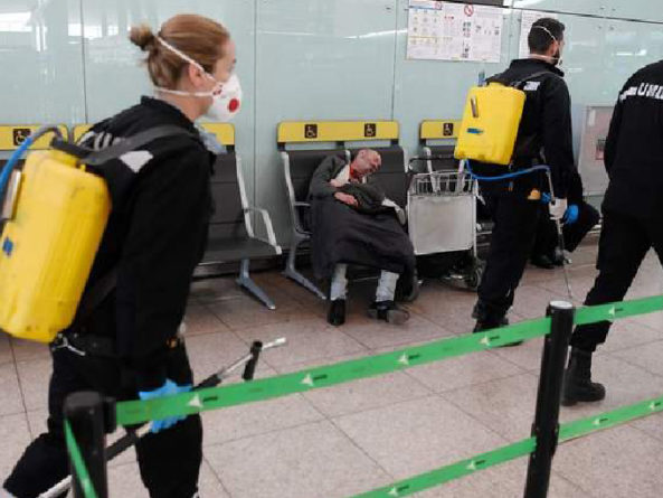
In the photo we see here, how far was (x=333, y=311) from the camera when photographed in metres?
4.19

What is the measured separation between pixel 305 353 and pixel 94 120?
1.98 meters

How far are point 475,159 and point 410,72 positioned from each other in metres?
2.03

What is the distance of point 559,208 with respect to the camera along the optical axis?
3634mm

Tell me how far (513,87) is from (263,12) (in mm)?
1977

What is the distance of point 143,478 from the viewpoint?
1.74m

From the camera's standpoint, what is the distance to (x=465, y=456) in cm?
278

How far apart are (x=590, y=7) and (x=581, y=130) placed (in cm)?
111

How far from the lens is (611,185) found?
3.12 meters

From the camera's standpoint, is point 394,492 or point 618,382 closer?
point 394,492

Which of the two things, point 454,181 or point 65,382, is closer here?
point 65,382

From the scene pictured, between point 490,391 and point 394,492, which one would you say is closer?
point 394,492

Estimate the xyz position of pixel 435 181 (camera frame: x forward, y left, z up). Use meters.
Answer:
(4.82, -0.71, 0.45)

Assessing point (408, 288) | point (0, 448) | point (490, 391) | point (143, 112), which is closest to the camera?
point (143, 112)

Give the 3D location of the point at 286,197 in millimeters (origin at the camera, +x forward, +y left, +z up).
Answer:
(5133, 320, 369)

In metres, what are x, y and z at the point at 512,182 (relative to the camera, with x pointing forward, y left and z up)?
(3.58, -0.91, 0.33)

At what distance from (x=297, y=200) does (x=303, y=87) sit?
81cm

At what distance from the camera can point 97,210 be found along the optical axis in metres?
1.42

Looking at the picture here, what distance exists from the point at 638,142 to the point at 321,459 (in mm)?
1837

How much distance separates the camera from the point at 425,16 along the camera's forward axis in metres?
5.38

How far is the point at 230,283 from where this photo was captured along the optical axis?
4.94m

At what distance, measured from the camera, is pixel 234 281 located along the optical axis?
16.4 feet

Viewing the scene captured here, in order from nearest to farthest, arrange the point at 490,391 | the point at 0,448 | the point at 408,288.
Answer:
the point at 0,448 → the point at 490,391 → the point at 408,288
